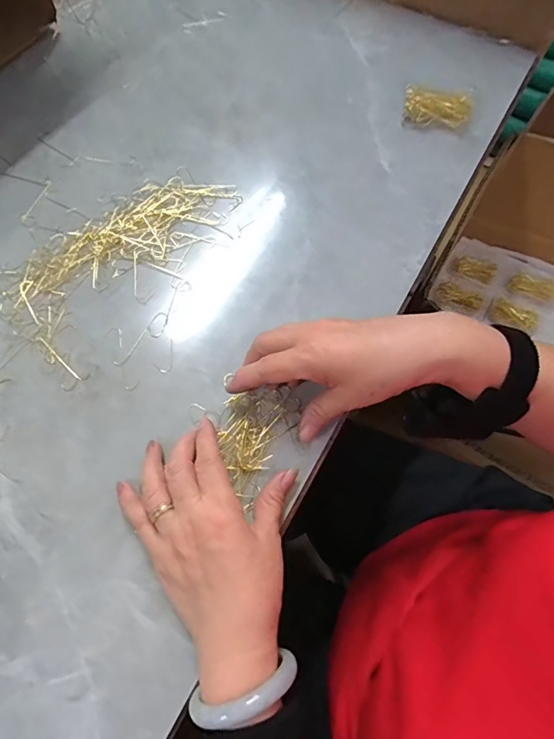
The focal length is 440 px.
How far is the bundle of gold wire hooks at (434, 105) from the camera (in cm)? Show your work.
Edge pixels: (403, 104), (472, 114)
Physical size ≈ 7.7 cm
Size in the image = √((472 − 403)² + (114 − 104)²) = 70 px
Depth = focal length × physical size ÷ size in the image = 440 × 7.7 ÷ 70 = 48.4 cm
